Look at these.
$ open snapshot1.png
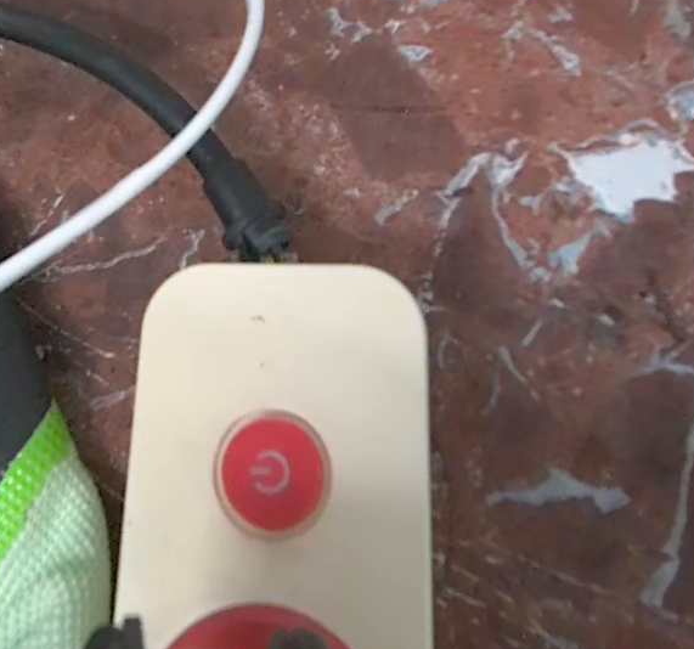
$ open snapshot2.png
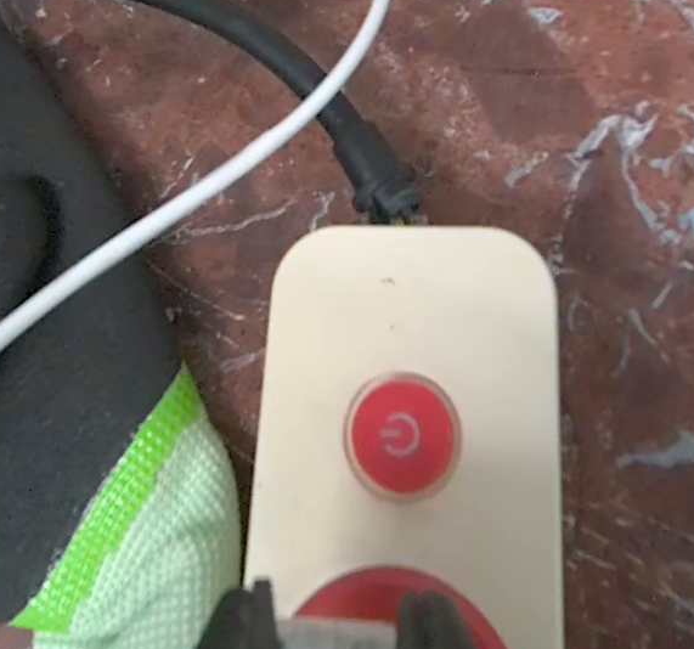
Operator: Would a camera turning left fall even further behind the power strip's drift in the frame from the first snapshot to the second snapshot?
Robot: yes
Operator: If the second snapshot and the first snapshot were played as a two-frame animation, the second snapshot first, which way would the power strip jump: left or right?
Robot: left
